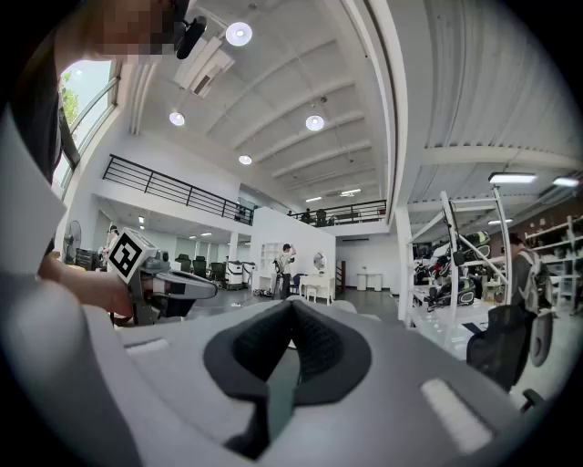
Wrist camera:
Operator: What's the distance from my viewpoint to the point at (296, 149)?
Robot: 597.5 centimetres, roughly.
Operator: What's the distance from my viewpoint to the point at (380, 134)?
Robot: 365.4 centimetres, roughly.
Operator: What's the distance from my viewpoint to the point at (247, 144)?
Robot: 567.6 centimetres, roughly.
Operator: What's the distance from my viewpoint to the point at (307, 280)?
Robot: 408.2 centimetres, roughly.
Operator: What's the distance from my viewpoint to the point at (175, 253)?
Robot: 700.8 centimetres, roughly.
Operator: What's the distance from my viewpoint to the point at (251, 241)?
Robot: 620.2 centimetres, roughly.
